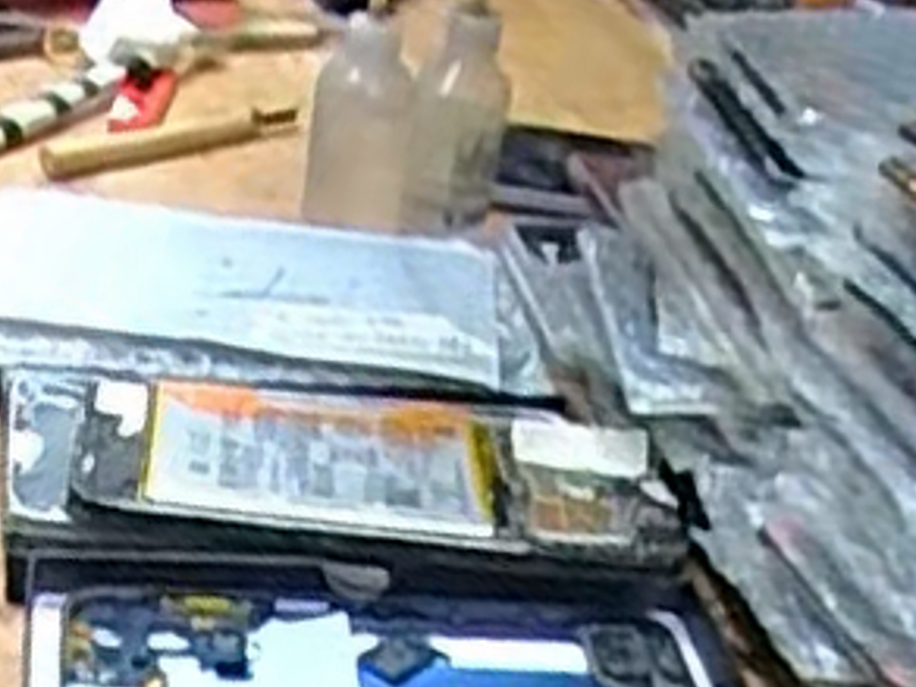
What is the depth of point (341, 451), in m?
0.50
